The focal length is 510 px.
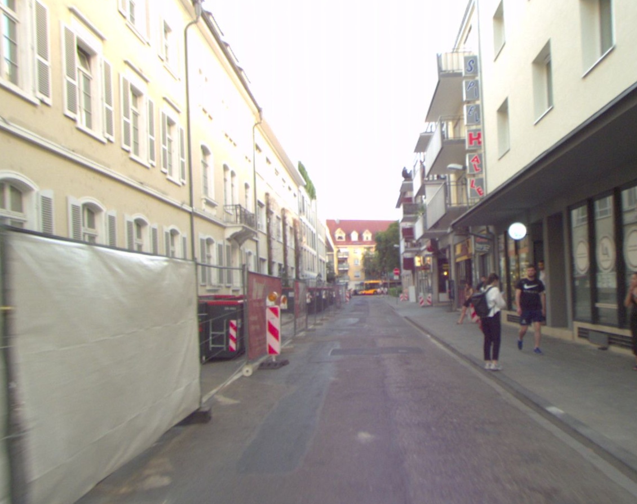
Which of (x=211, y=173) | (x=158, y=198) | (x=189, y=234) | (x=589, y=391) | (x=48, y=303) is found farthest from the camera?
(x=211, y=173)

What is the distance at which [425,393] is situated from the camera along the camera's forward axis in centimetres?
802

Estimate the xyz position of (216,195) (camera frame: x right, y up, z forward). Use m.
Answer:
(-4.62, 2.53, 24.65)

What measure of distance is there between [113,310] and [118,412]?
79 cm

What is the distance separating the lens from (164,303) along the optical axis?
5.27m

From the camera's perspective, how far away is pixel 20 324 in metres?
3.09

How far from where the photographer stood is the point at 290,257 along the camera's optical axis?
47868mm

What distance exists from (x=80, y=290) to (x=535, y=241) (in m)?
13.1

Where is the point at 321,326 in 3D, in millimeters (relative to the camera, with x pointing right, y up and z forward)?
(223, -3437, 23277)

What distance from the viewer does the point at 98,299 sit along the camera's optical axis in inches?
156

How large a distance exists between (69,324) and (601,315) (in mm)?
11405

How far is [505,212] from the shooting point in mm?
14042

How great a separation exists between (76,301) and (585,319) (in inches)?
433

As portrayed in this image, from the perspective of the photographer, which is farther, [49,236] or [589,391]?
[49,236]

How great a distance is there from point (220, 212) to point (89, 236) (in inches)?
452

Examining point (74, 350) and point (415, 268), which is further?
point (415, 268)

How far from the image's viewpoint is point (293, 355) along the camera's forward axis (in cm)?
1327

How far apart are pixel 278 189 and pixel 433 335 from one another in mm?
29764

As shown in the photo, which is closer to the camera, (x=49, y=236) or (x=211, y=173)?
(x=49, y=236)

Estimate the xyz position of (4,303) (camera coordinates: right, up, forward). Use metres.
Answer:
(-1.72, -0.30, 2.99)

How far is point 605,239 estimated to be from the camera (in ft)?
37.5

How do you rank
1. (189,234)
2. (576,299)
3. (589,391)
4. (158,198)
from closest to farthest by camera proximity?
(589,391), (576,299), (158,198), (189,234)

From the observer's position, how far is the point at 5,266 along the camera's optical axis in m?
3.06
